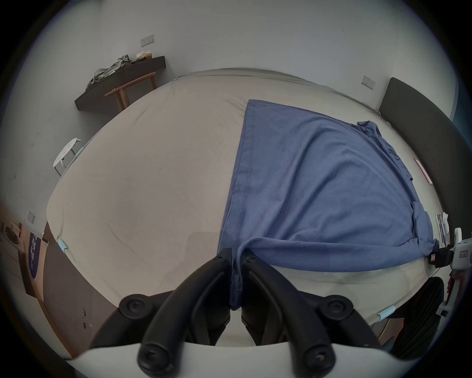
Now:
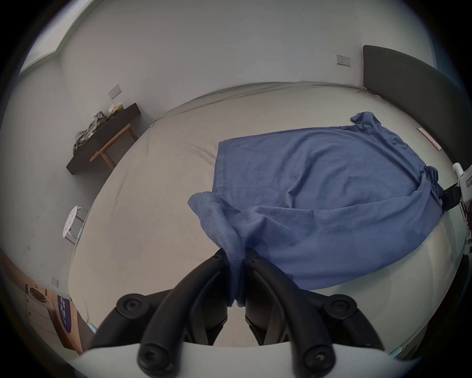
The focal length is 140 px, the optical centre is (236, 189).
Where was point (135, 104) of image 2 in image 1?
[163, 57]
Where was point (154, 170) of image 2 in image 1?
[183, 105]
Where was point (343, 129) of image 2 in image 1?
[349, 125]
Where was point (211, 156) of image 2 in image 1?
[241, 106]
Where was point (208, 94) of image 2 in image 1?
[237, 68]
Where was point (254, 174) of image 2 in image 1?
[277, 123]
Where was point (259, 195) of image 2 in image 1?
[280, 134]
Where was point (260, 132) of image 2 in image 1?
[284, 104]
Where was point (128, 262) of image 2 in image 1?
[141, 164]
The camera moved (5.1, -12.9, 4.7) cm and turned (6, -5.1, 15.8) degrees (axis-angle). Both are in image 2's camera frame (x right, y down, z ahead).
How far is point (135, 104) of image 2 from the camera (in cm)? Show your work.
In image 1: (163, 57)
Lens distortion: too large to triangulate
Depth: about 96.4 cm
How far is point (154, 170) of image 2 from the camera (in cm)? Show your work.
In image 1: (183, 105)
Lens distortion: too large to triangulate
Depth: about 40.1 cm
